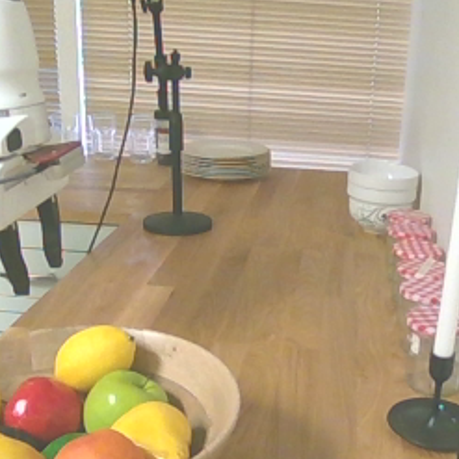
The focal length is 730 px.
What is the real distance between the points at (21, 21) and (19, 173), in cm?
16.9
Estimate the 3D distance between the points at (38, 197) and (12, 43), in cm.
18.5
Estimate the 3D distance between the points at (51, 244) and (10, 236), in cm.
11.0
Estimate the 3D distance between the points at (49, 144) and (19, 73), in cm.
12.0
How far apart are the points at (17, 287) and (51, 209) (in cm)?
11.4
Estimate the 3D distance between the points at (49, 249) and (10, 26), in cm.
29.1
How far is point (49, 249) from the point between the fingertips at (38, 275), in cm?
4.5
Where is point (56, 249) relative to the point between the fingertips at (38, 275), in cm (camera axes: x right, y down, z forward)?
1.5, -3.3, 2.8
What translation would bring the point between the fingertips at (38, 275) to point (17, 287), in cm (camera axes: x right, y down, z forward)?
-0.9, 1.2, -4.6
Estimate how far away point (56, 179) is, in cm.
92.8
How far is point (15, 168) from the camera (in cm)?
83.5
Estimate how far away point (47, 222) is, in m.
0.936
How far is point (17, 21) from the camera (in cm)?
79.2
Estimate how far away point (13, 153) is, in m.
0.809
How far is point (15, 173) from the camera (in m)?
0.835
